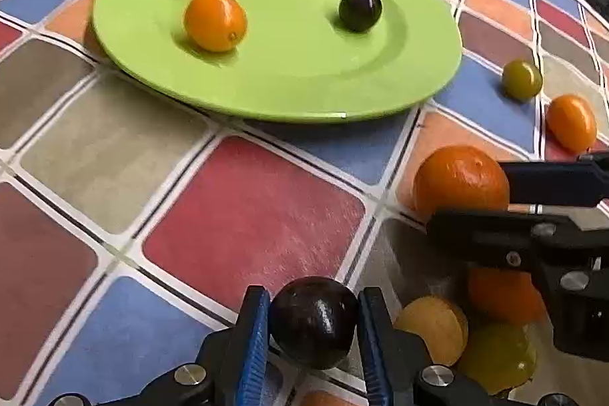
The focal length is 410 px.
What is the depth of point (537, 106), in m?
0.243
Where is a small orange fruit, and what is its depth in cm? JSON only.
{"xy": [215, 23], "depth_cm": 18.3}
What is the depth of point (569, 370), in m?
0.143
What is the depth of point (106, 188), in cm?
15.3
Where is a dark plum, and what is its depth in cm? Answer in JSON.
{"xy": [315, 312], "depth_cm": 10.9}
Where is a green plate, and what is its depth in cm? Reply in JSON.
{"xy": [297, 67], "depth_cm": 20.6}
